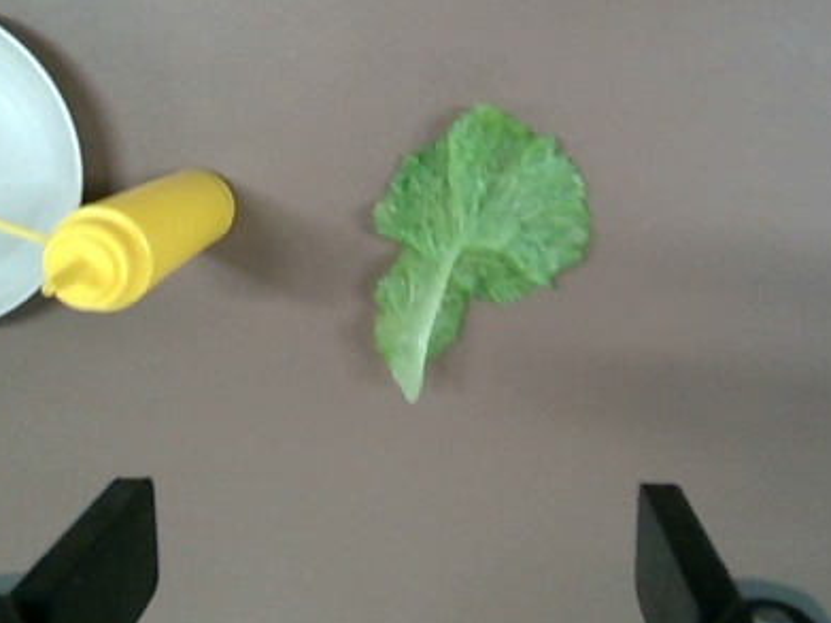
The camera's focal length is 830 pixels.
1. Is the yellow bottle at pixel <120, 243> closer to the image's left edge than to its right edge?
yes
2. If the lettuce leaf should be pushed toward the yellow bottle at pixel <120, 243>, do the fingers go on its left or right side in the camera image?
right
